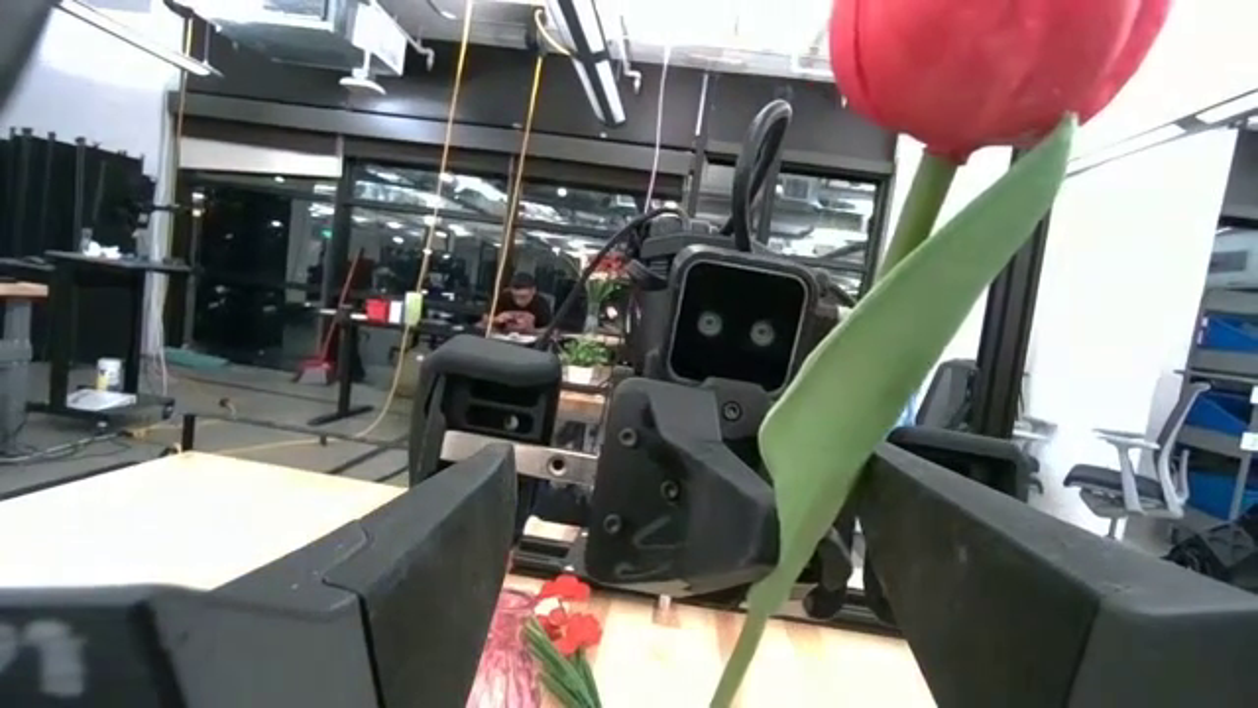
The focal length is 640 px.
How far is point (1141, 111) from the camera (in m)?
3.68
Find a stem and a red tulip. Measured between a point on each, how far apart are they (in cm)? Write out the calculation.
Stem: at (936, 170), depth ≈ 7.8 cm
Red tulip: at (968, 71), depth ≈ 6.6 cm
Gap across the image ≈ 0.7 cm
Depth gap = 7.8 − 6.6 = 1.2 cm
Distance = √(gap across the image² + depth gap²) = √(0.7² + 1.2²) = 1.4 cm
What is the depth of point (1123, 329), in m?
3.67
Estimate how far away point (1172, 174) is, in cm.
367.6
